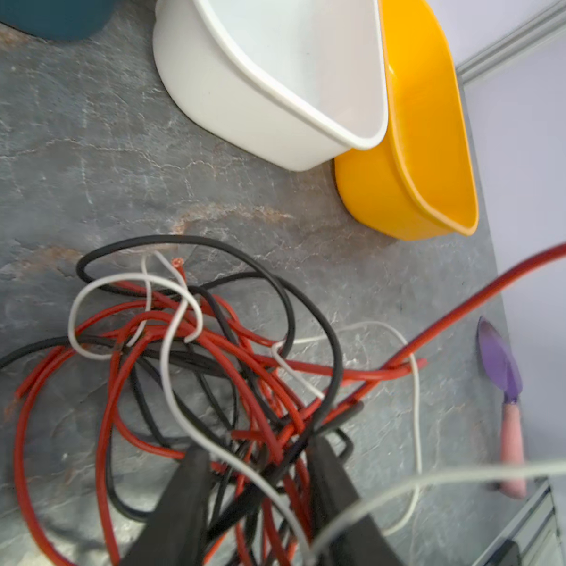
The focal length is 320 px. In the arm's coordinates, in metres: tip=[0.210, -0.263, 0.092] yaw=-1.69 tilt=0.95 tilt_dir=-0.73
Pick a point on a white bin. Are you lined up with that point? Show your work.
White bin: pixel (288, 103)
Going straight down, the gripper lands at: (146, 428)
Error right in the image ≈ 0.037 m
Error up in the image ≈ 0.148 m
Image right, in the arm's axes = (cos(yaw), sin(yaw)) = (cos(-1.69), sin(-1.69)) = (-0.119, -0.993)
Image up, in the arm's axes = (-sin(yaw), cos(yaw)) = (0.993, -0.119)
Move = error right × image right + error up × image up = 0.037 × (-0.119, -0.993) + 0.148 × (0.993, -0.119) = (0.143, -0.054) m
New position = tip + move = (0.210, -0.263) + (0.143, -0.054) = (0.353, -0.317) m
Distance to move = √(0.143² + (-0.054)²) = 0.153 m
Lined up (within 0.02 m)? 0.153 ≥ 0.02, so no
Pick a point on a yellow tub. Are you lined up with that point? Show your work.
Yellow tub: pixel (404, 183)
Going straight down, the gripper lands at: (146, 428)
Error right in the image ≈ 0.154 m
Error up in the image ≈ 0.146 m
Image right, in the arm's axes = (cos(yaw), sin(yaw)) = (cos(-1.69), sin(-1.69)) = (-0.119, -0.993)
Image up, in the arm's axes = (-sin(yaw), cos(yaw)) = (0.993, -0.119)
Move = error right × image right + error up × image up = 0.154 × (-0.119, -0.993) + 0.146 × (0.993, -0.119) = (0.127, -0.170) m
New position = tip + move = (0.210, -0.263) + (0.127, -0.170) = (0.337, -0.433) m
Distance to move = √(0.127² + (-0.170)²) = 0.212 m
Lined up (within 0.02 m)? 0.212 ≥ 0.02, so no
